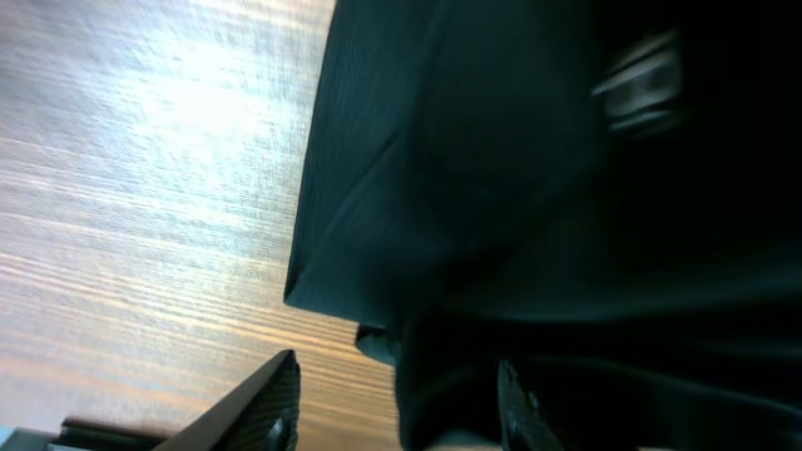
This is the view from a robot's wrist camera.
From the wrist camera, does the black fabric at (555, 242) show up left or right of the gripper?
Right.
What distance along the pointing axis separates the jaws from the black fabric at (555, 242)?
About 34 millimetres.
